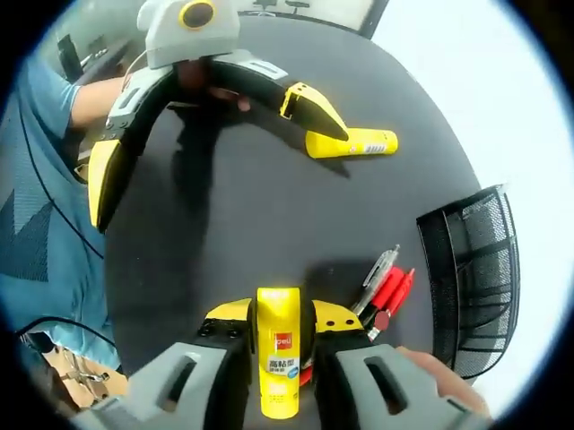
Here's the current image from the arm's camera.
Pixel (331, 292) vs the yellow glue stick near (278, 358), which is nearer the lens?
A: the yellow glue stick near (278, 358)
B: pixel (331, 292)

A

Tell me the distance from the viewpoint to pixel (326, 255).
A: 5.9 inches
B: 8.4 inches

A

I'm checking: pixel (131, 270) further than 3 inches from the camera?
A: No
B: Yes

B

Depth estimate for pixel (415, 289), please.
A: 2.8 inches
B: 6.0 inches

B

